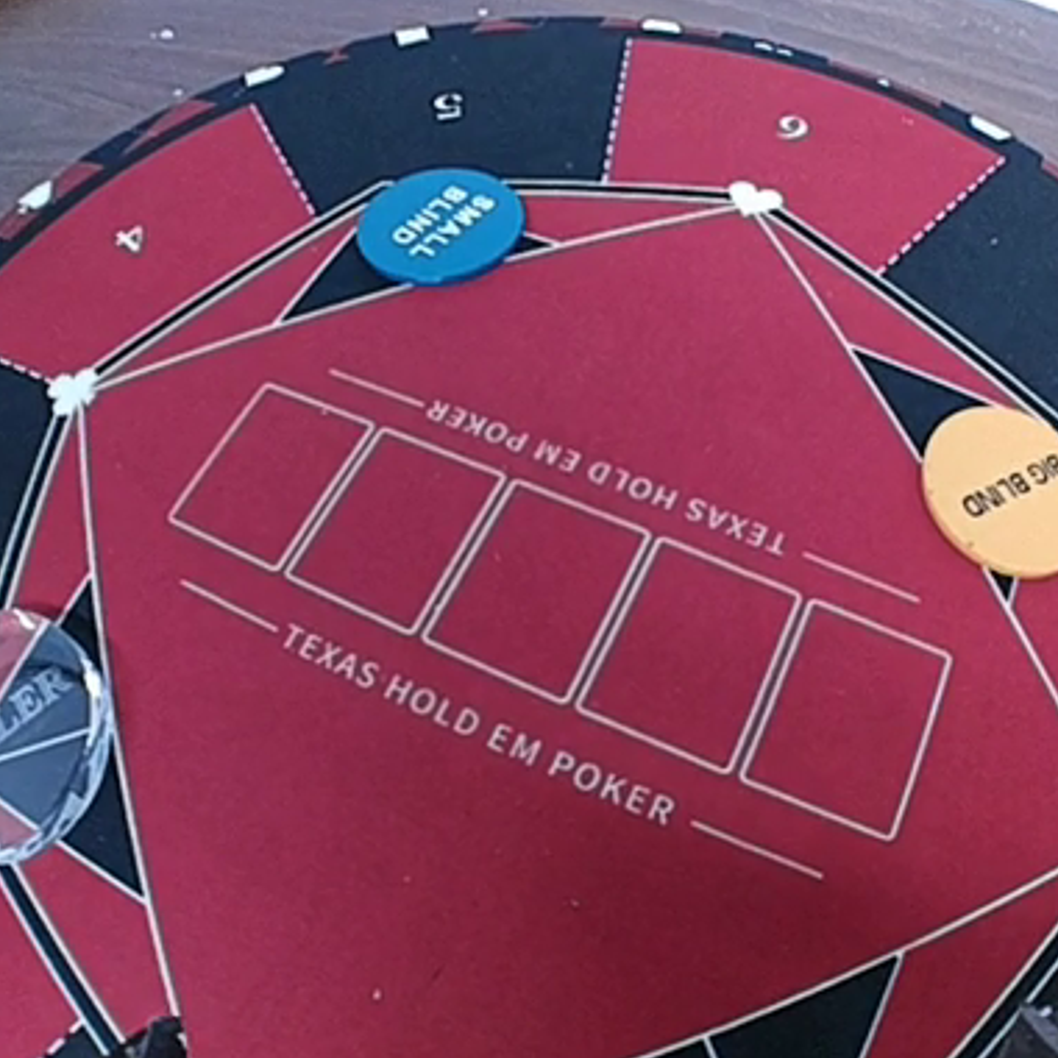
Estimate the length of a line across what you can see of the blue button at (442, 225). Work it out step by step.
Actual size: about 4.8 cm
Edges: (360, 242), (522, 210)
Size in the image = sqrt((522 - 360)^2 + (242 - 210)^2) = 165 px
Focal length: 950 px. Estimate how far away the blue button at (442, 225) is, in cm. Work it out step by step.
Depth = focal length * actual size / size in the image = 950 * 4.8 / 165 = 27.6 cm
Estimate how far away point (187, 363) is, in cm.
24.0
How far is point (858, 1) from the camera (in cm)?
33.5
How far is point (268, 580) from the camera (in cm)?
21.1
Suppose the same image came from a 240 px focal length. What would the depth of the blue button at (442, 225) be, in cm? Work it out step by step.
Depth = focal length * actual size / size in the image = 240 * 4.8 / 165 = 7.0 cm
